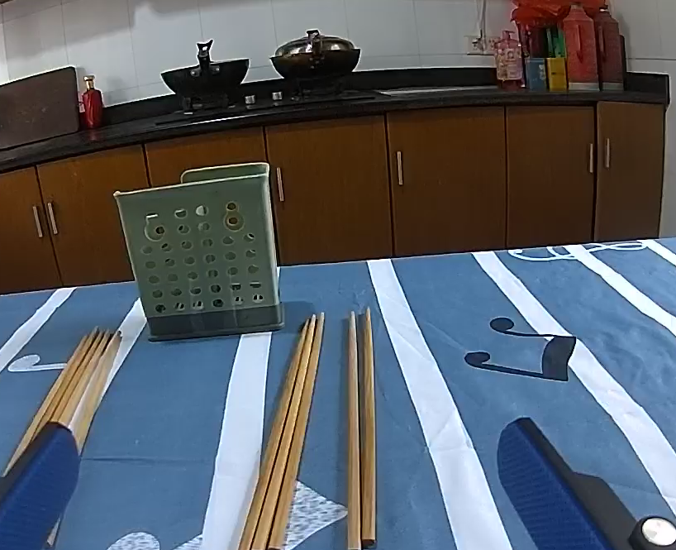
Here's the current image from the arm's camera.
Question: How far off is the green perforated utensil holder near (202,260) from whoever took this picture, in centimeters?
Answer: 42.9

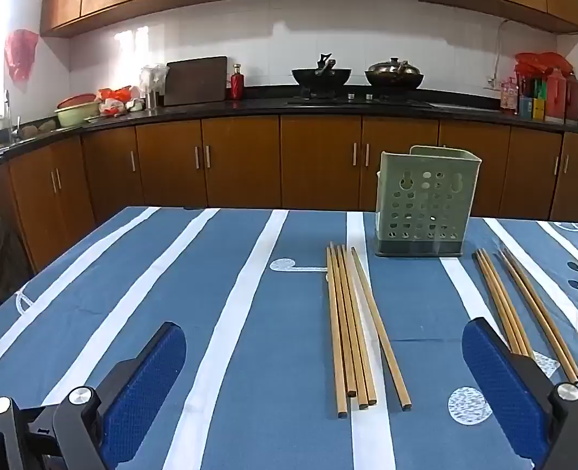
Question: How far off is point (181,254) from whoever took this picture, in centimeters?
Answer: 46.4

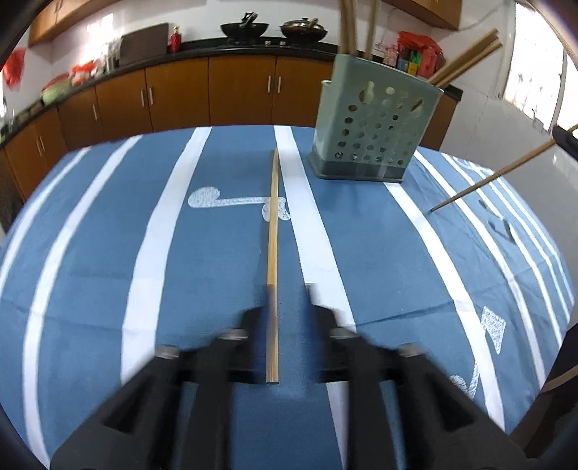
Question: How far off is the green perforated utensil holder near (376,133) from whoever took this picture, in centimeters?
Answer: 21.5

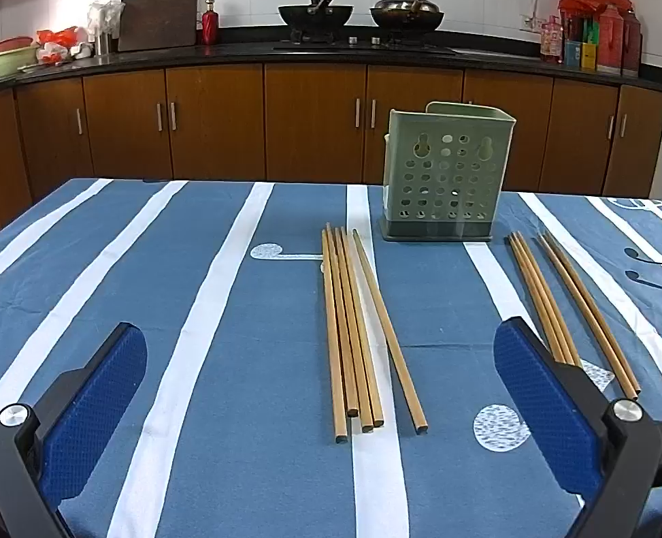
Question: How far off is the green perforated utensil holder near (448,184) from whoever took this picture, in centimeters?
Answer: 42.5

